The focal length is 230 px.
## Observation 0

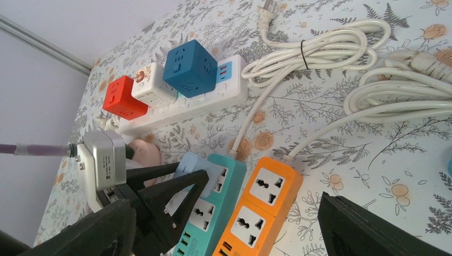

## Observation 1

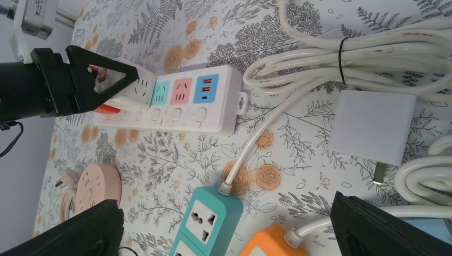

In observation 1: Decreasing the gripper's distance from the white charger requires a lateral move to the right.
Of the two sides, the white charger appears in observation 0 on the left.
